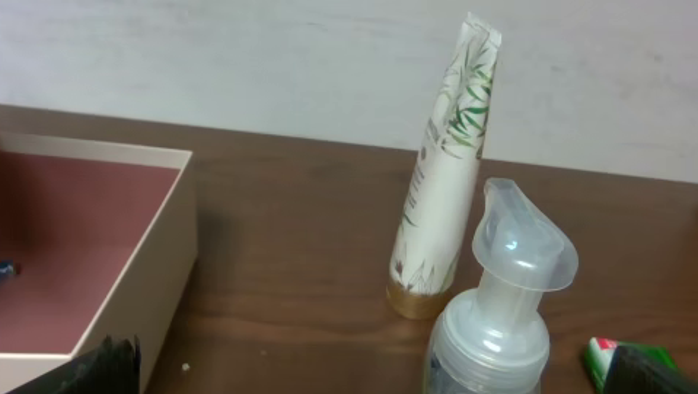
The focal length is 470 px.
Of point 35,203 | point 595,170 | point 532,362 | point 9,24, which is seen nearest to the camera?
point 532,362

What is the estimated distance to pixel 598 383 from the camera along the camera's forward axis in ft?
1.007

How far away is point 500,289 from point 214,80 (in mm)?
505

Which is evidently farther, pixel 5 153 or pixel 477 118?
pixel 5 153

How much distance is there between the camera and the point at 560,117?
60.4cm

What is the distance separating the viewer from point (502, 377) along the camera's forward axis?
0.161 metres

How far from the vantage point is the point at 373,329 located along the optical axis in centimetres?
33.7

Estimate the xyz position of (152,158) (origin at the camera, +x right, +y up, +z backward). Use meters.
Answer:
(-0.138, 0.027, -0.340)

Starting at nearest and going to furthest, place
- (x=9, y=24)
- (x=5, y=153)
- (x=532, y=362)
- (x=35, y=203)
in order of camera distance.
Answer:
(x=532, y=362) < (x=5, y=153) < (x=35, y=203) < (x=9, y=24)

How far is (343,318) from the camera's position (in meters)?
0.343

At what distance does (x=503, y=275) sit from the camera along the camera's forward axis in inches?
5.96

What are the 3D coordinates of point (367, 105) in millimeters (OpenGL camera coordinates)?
(25, 114, -597)

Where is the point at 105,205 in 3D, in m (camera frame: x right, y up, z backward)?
(-0.181, -0.006, -0.360)

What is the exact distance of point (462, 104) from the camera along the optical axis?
10.59 inches

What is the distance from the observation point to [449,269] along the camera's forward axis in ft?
1.091

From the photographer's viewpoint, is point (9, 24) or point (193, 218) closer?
point (193, 218)

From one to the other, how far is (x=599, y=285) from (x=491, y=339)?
1.012ft

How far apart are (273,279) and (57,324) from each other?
0.473 ft

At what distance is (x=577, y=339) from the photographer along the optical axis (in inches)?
13.79

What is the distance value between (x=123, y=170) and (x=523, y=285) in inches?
11.64

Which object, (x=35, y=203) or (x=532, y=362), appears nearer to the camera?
(x=532, y=362)

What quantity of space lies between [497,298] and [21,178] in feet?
1.137

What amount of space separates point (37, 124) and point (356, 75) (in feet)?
1.232
